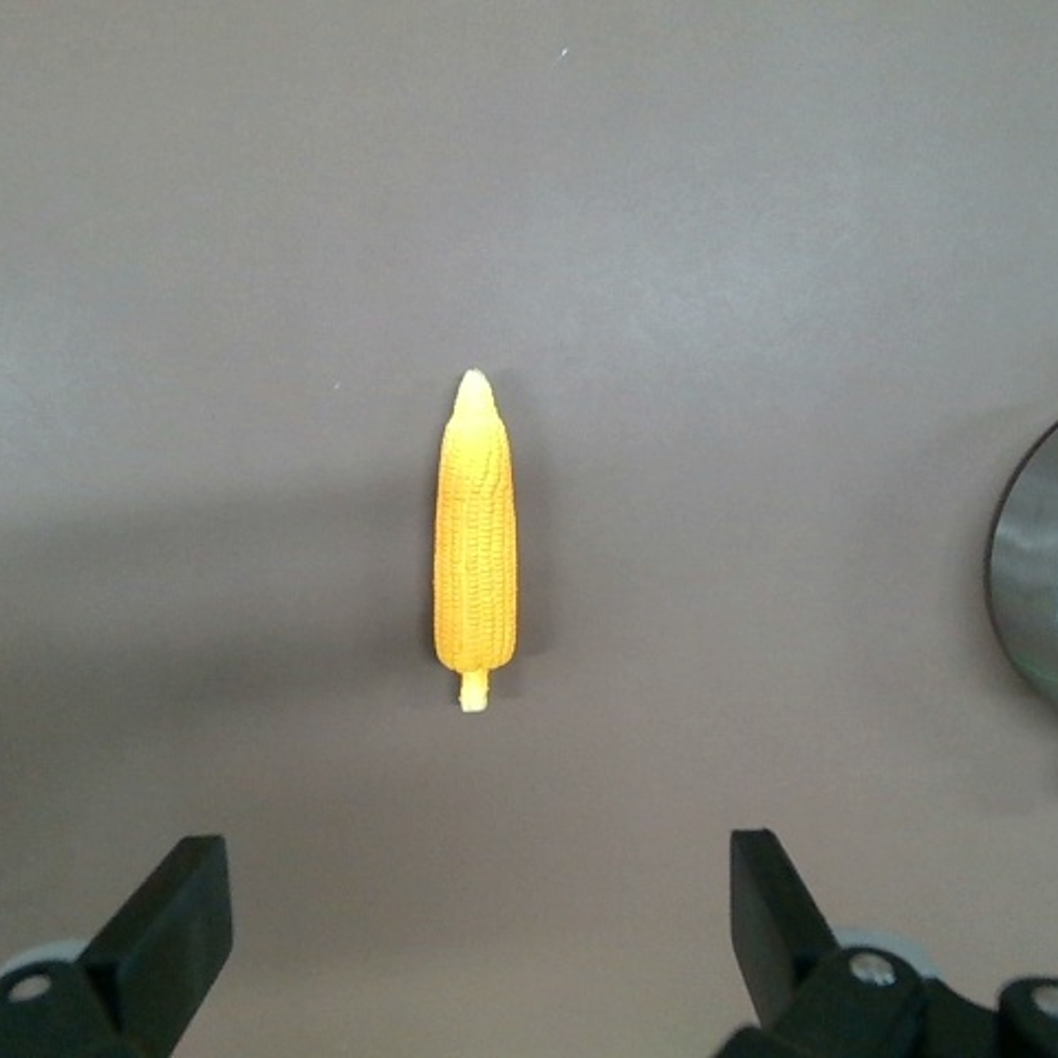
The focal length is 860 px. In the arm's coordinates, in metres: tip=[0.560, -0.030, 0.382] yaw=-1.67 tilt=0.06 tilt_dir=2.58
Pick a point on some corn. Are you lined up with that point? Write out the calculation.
Corn: at (477, 541)
Where the gripper would land: (532, 523)
Gap right in the picture ≈ -0.032 m
Gap up in the picture ≈ -0.003 m
Picture right, in the arm's axes = (cos(yaw), sin(yaw)) = (cos(-1.67), sin(-1.67)) = (-0.099, -0.995)
Picture up, in the arm's axes = (-sin(yaw), cos(yaw)) = (0.995, -0.099)
Move = gap right × picture right + gap up × picture up = -0.032 × (-0.099, -0.995) + (-0.003) × (0.995, -0.099) = (0.000, 0.032) m
Target = tip + move = (0.560, -0.030) + (0.000, 0.032) = (0.560, 0.002) m
Distance to move = √(0.000² + 0.032²) = 0.032 m
Lined up (within 0.02 m)? 0.032 ≥ 0.02, so no
